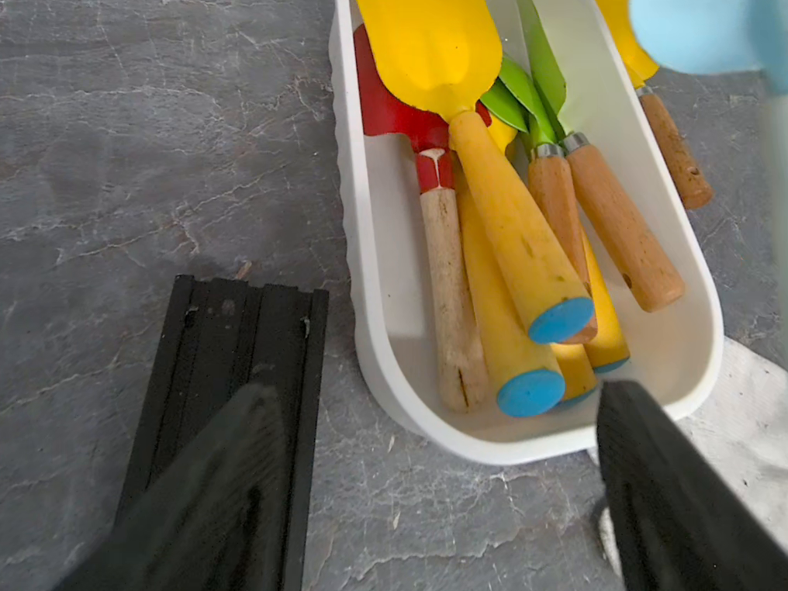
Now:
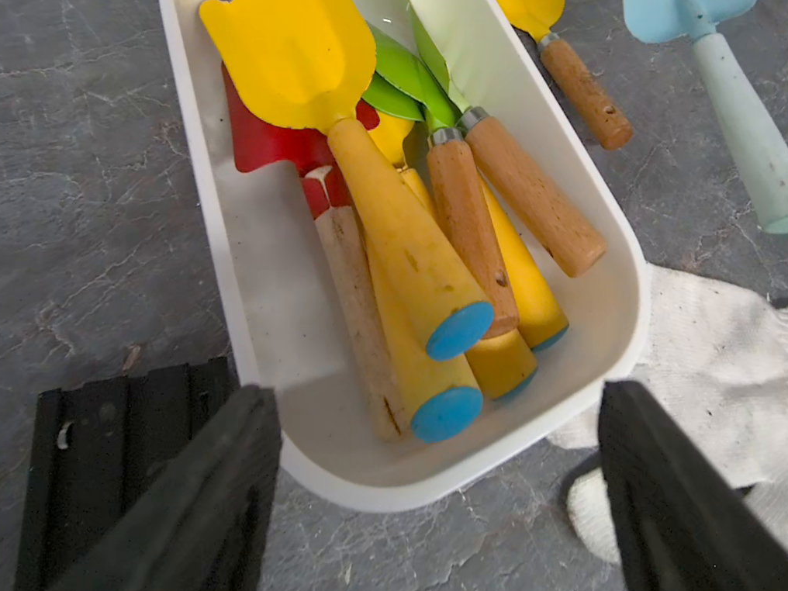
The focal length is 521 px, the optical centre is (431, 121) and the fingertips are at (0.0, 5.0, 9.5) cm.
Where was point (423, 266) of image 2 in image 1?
[538, 254]
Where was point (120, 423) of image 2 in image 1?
[238, 320]
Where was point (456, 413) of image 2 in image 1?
[539, 394]
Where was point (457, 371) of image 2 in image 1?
[548, 357]
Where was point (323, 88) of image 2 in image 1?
[446, 79]
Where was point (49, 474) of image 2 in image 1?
[175, 346]
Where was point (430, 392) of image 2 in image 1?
[522, 367]
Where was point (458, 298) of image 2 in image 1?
[568, 289]
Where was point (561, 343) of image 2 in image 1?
[620, 372]
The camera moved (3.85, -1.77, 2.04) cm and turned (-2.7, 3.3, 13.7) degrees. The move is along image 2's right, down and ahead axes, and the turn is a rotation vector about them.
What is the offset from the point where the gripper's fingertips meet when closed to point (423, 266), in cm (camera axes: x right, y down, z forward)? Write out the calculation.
In image 1: (538, 254)
Lens distortion: small
With the camera's turn undone = (538, 254) rotated by (2.7, -3.3, -13.7) degrees = (531, 202)
Parallax in x = 531 - 423 = 108 px
Pixels from centre = 531 - 431 = 100 px
Depth = (focal length * move right - pixels from centre * move ahead) / parallax = (521 * 3.85 - 100 * 2.04) / 108 = (2005.85 - 204) / 108 = 1801.85 / 108 = 16.7 cm
Right of the camera: about -0.3 cm
Down from the camera: about 4.4 cm
From the fingertips = (right, down, depth) - fingertips = (-0.3, 4.4, 16.7) - (0.0, 5.0, 9.5) = (-0.3, -0.6, 7.2) cm
Would the fingertips close on that exact spot? no
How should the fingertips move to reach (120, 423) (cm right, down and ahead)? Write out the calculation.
In image 1: (238, 320)
Lens distortion: small
With the camera's turn undone = (238, 320) rotated by (2.7, -3.3, -13.7) degrees = (258, 340)
Parallax in x = 258 - 120 = 138 px
Pixels from centre = 258 - 431 = -173 px
Depth = (focal length * move right - pixels from centre * move ahead) / parallax = (521 * 3.85 - (-173) * 2.04) / 138 = (2005.85 - (-352.92)) / 138 = 2358.77 / 138 = 17.1 cm
Right of the camera: about -10.2 cm
Down from the camera: about 9.3 cm
From the fingertips = (right, down, depth) - fingertips = (-10.2, 9.3, 17.1) - (0.0, 5.0, 9.5) = (-10.2, 4.3, 7.6) cm
Would the fingertips close on that exact spot? no
